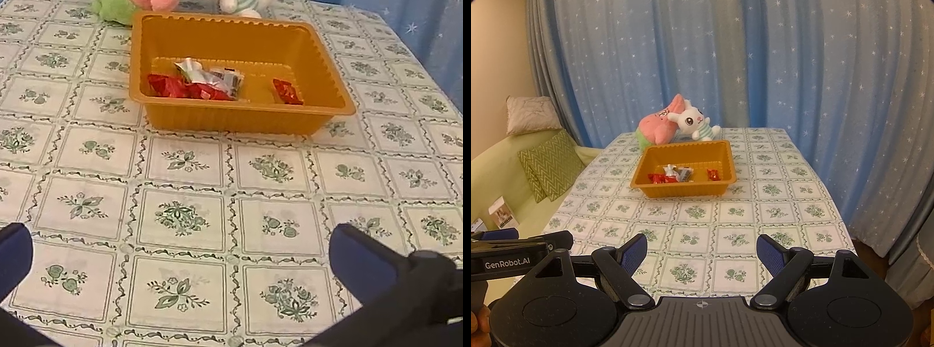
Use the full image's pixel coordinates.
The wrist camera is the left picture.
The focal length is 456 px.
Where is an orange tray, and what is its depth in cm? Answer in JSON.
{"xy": [238, 116], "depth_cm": 52.8}
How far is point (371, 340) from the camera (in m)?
0.063
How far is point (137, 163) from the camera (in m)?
0.499
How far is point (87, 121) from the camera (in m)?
0.547
